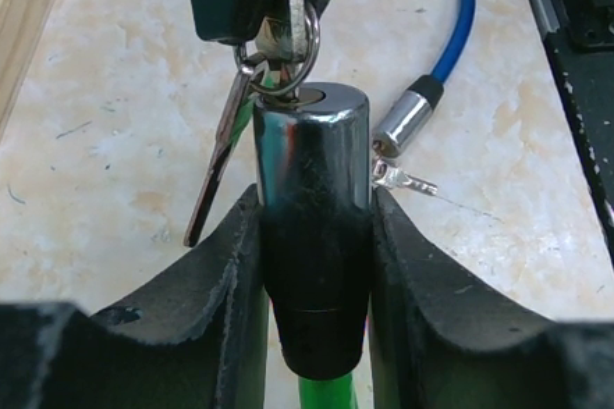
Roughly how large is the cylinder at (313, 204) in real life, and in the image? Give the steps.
Physical size: about 5.8 cm
Opposite edges: (310, 84), (319, 378)
Size in pixels = sqrt((319 - 310)^2 + (378 - 84)^2) = 294 px
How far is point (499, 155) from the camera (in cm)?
39.2
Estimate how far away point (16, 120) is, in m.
0.404
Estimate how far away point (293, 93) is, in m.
0.106
